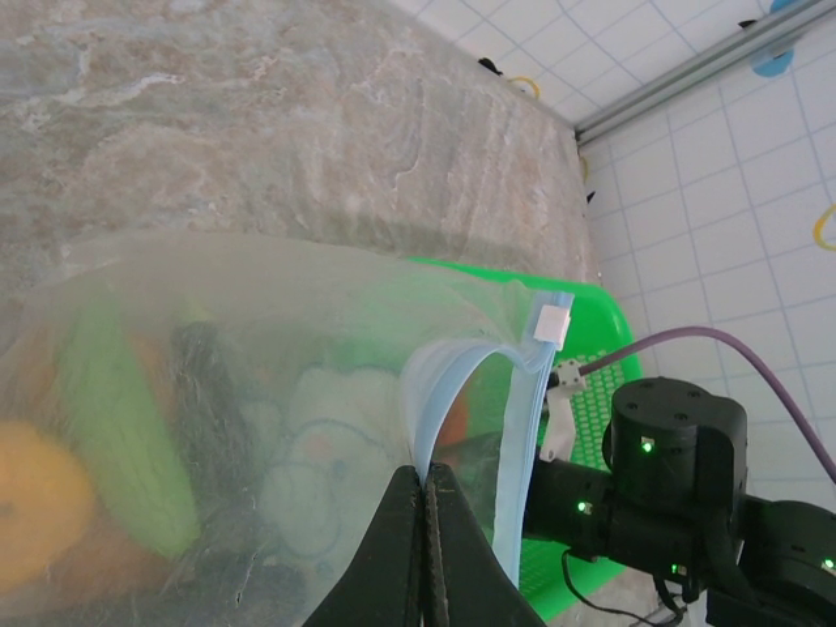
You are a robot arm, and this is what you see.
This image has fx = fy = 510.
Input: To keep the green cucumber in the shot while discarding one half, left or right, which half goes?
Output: right
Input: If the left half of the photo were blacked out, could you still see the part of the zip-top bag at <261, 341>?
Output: no
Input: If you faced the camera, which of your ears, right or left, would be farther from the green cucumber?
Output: left
